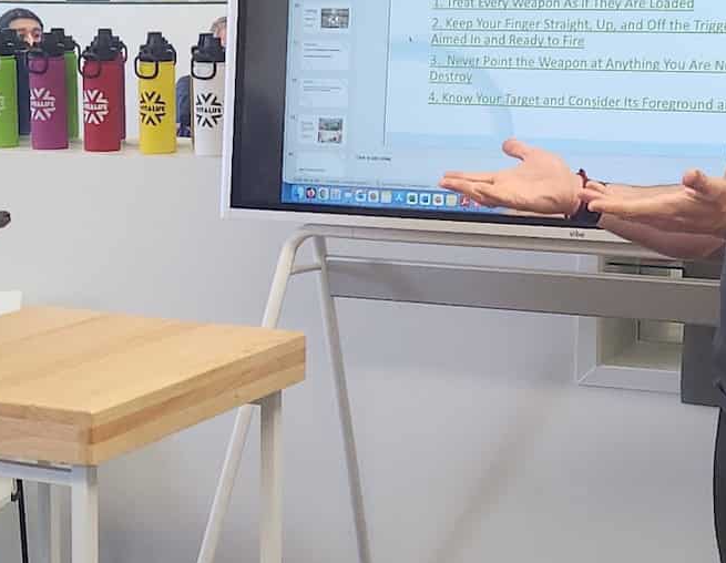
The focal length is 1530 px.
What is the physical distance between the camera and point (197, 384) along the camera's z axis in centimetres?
172

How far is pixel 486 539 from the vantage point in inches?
110

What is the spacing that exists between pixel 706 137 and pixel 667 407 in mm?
640

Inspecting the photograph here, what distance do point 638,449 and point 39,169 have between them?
1245 mm

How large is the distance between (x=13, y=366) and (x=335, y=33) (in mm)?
823

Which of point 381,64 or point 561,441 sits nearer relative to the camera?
point 381,64

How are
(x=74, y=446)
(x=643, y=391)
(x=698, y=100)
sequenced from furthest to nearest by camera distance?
1. (x=643, y=391)
2. (x=698, y=100)
3. (x=74, y=446)

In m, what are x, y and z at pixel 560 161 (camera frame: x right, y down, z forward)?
(0.24, -0.15, 1.91)

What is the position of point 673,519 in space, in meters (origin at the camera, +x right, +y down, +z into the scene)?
(0.53, 0.40, 2.67)

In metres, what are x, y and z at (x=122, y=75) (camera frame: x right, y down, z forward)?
(-0.46, -0.39, 2.90)

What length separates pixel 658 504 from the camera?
8.78 ft

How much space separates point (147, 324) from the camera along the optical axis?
6.49 feet

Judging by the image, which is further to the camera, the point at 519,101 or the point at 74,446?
the point at 519,101

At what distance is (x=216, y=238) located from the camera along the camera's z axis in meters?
2.87

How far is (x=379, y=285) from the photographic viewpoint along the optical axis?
97.8 inches

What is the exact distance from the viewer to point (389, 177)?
2.30 m

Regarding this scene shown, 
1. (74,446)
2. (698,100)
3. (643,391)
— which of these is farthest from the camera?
(643,391)

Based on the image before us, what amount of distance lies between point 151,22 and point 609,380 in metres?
1.08

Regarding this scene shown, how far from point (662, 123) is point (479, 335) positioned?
0.68 metres

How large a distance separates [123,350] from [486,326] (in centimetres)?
103

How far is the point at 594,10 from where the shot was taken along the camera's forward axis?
86.2 inches

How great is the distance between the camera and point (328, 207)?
2.34m

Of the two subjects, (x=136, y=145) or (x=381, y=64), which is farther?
(x=136, y=145)
